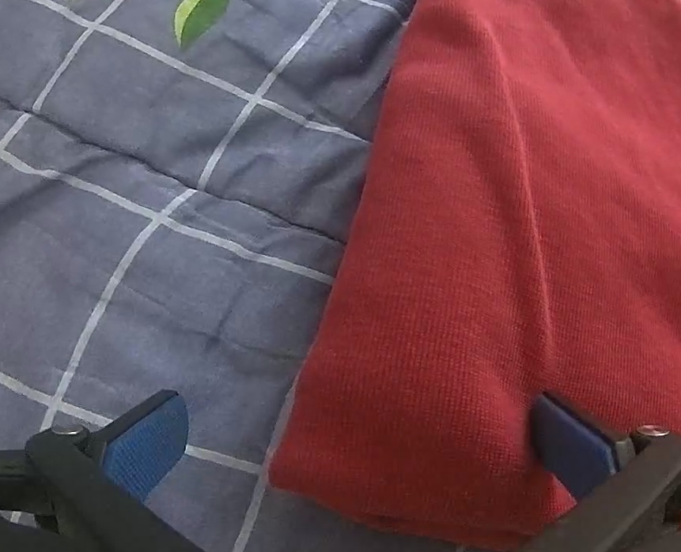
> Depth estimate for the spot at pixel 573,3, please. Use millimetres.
212 mm
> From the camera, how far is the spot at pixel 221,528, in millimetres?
165 mm
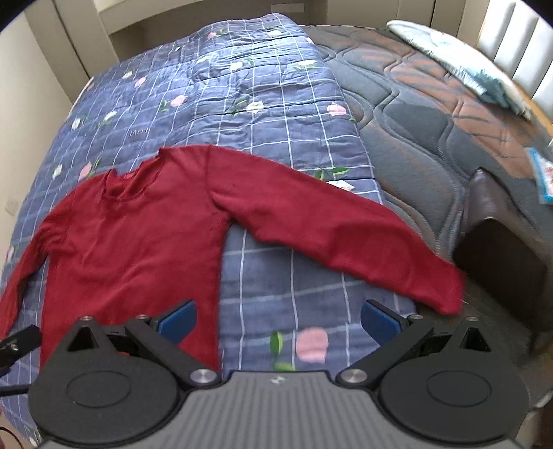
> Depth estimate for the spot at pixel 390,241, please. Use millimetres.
335 mm
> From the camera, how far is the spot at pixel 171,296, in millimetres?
320 mm
